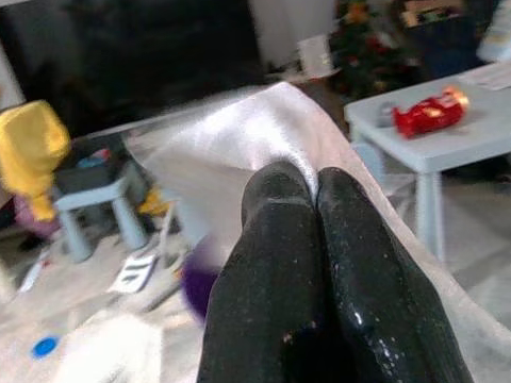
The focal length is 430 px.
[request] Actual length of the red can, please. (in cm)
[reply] 18.5 cm
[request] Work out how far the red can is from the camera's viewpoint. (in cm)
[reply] 105.2 cm
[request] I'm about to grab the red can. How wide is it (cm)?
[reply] 8.2 cm
